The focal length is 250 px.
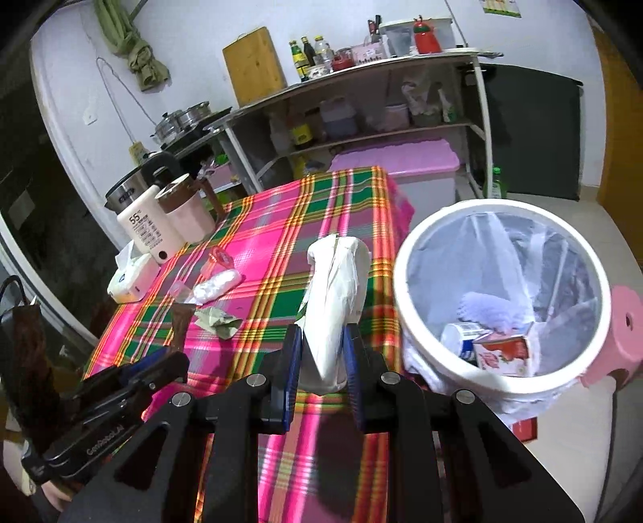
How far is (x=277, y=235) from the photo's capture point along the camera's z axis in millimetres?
378

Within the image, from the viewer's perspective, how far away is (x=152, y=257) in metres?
0.452

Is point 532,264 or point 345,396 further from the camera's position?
point 532,264

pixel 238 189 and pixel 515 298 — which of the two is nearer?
pixel 515 298

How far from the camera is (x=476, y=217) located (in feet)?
0.878

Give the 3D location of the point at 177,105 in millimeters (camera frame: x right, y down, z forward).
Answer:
(-957, -1116, 1183)

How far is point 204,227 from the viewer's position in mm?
469

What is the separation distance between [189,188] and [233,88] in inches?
44.91

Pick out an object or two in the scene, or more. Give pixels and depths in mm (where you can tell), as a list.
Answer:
- crumpled white paper bag [336, 289]: 126 mm
- red carton [505, 354]: 192 mm
- white cup [459, 335]: 247 mm
- white trash bin [498, 381]: 125 mm
- pink stool [623, 330]

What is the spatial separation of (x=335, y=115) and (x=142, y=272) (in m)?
1.033

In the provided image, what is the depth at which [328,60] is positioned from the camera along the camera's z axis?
2.633 ft

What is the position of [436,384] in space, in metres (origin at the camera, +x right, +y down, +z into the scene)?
(0.105, 0.102, 0.188)

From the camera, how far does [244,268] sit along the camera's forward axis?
34.6 centimetres

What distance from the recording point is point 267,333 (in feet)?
0.808

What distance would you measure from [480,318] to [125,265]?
64.5 centimetres

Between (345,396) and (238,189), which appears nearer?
(345,396)

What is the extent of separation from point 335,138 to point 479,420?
1254 mm

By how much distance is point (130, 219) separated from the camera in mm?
408
